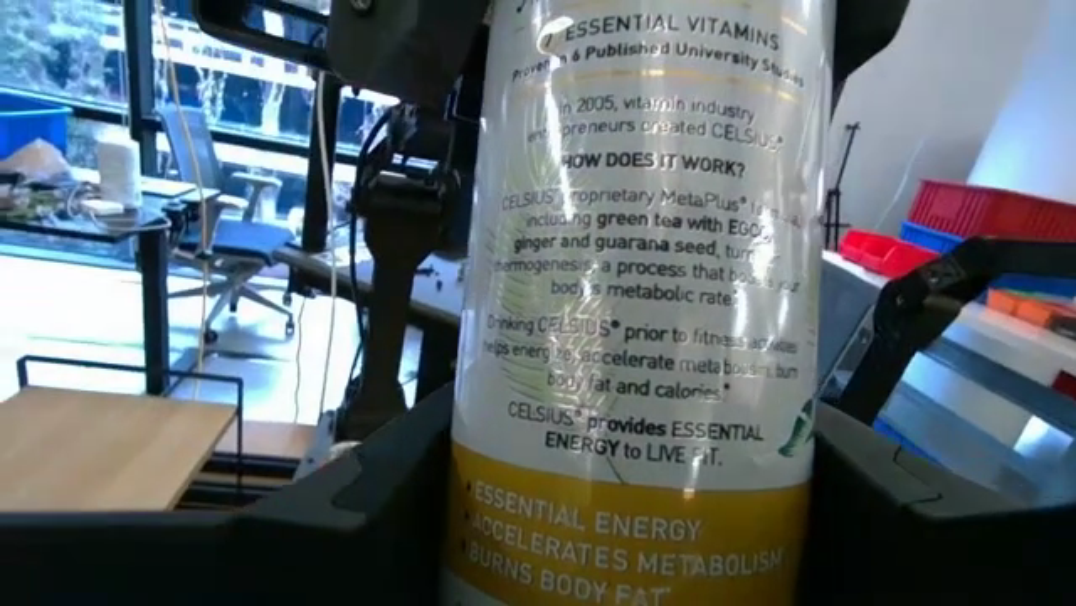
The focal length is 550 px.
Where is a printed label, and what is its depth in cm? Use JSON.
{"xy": [648, 303], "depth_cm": 6.6}
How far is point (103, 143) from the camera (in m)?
1.71
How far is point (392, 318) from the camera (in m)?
0.57
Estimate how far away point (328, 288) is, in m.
1.05
